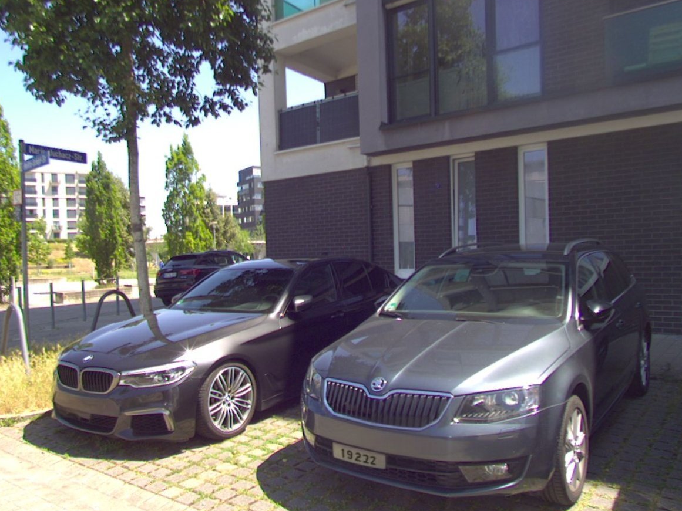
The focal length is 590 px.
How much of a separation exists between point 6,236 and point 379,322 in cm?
1879

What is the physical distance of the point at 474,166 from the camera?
36.1 feet

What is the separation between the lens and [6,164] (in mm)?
19108

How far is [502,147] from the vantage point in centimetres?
1036

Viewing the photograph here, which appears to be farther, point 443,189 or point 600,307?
point 443,189

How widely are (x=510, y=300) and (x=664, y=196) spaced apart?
4894 mm

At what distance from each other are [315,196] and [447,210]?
3.09 meters

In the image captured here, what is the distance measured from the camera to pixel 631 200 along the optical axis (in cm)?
928

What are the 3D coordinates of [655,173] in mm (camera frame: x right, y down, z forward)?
(4644, -1176, 9111)

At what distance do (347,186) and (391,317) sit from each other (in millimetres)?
8015

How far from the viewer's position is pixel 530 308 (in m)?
6.13

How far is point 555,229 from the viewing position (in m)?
9.91

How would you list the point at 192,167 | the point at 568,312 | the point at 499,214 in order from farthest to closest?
1. the point at 192,167
2. the point at 499,214
3. the point at 568,312

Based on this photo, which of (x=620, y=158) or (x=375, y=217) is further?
(x=375, y=217)

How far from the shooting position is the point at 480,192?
1064 cm

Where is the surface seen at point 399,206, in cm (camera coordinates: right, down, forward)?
(114, -95, 1179)

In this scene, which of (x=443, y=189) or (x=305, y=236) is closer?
(x=443, y=189)

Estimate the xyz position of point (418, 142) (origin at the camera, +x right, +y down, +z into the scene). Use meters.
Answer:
(1.37, -1.96, 10.64)

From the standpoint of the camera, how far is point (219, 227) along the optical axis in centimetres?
5061

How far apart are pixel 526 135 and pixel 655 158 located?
6.42 ft

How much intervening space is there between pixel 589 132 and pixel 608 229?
4.98ft

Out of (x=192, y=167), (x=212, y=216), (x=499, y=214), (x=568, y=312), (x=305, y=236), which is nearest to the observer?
(x=568, y=312)

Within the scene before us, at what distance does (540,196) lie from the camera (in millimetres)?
10243
